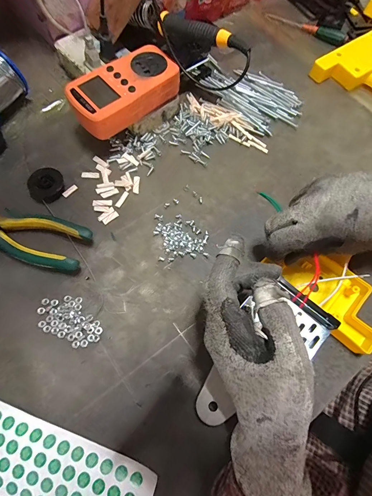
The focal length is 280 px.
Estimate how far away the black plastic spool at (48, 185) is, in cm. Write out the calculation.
Edges: (26, 185), (64, 185)
Physical size ≈ 4.4 cm
Apparent size = 64 − 26 = 38 px
Depth = focal length × physical size / apparent size = 280 × 4.4 / 38 = 32.4 cm
